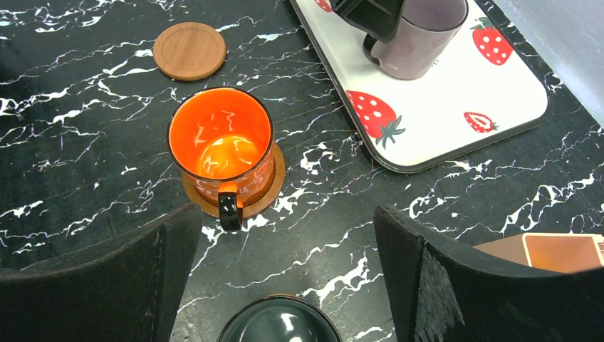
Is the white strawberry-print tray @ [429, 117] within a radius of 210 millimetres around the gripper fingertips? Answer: No.
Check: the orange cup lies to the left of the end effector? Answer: Yes.
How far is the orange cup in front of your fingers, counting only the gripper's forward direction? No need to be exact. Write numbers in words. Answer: One hundred fifty-eight millimetres.
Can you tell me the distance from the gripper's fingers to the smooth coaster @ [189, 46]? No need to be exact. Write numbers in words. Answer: Three hundred thirty millimetres.
